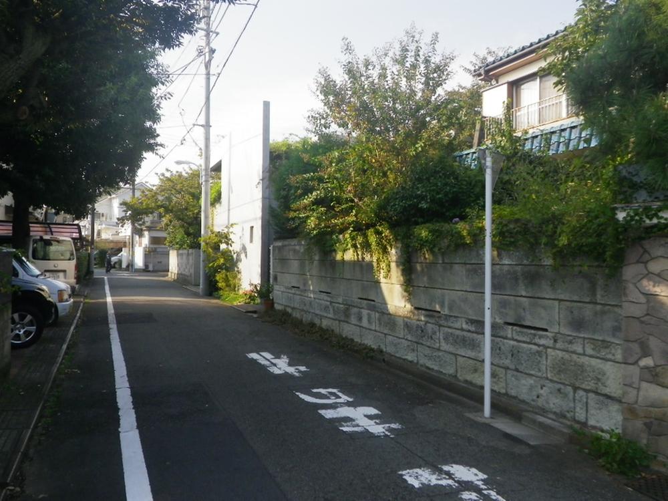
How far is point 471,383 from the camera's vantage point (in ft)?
26.1

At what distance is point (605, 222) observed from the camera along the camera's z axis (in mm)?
5660

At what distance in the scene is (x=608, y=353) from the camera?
5828 mm

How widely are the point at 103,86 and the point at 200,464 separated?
7.89m

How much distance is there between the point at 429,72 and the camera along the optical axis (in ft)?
39.0

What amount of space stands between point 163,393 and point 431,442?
3688mm

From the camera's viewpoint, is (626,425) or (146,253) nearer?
(626,425)

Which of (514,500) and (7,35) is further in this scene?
(7,35)

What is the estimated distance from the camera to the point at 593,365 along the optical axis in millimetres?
6004

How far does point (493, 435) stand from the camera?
6.29 meters

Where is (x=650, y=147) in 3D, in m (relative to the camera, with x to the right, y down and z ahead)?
(2.62, -0.85, 5.00)

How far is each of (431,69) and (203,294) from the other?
51.2 feet

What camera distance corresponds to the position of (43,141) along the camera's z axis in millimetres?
13055

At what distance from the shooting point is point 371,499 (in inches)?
180

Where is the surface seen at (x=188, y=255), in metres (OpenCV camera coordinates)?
(-7.75, 0.27, 32.03)

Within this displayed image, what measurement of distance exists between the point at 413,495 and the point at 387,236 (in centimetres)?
582

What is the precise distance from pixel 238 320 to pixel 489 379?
33.2 feet

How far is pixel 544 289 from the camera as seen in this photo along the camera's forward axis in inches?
264

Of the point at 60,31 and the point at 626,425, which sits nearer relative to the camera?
the point at 626,425

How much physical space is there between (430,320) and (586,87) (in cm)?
423

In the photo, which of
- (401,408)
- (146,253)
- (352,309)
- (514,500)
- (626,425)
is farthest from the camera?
(146,253)

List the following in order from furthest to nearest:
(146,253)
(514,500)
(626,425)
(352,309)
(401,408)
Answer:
(146,253)
(352,309)
(401,408)
(626,425)
(514,500)

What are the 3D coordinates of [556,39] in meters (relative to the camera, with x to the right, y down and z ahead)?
(2.60, -2.46, 7.05)
